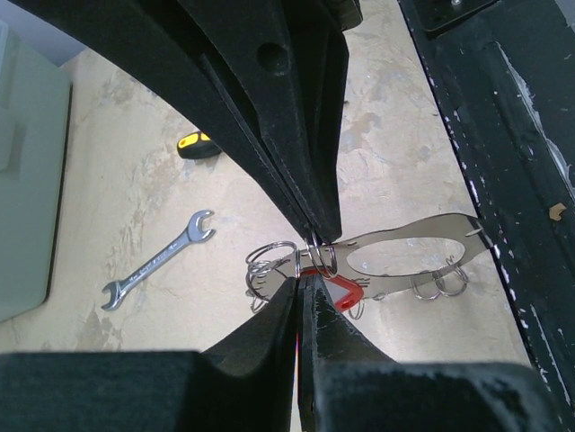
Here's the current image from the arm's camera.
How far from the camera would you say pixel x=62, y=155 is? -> That's 61.6 cm.
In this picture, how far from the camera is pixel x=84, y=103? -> It's roughly 64.9 cm from the lens.
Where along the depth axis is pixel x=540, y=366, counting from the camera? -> Roughly 23.0 cm.
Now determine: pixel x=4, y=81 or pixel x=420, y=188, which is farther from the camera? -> That would be pixel x=4, y=81.
